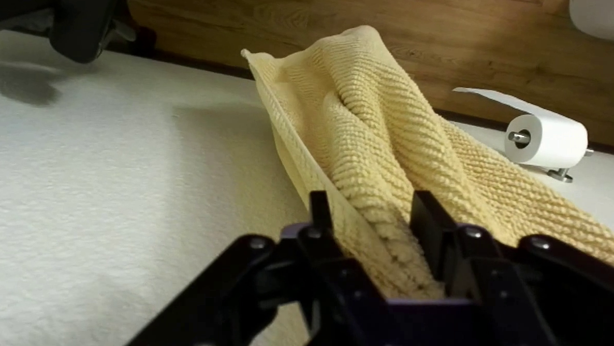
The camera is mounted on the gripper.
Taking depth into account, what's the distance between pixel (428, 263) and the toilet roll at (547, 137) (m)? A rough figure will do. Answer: 0.69
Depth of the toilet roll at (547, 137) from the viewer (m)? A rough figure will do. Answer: 0.71
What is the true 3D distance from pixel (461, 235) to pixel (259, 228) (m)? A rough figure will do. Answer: 0.27
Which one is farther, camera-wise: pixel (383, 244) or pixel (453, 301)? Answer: pixel (383, 244)
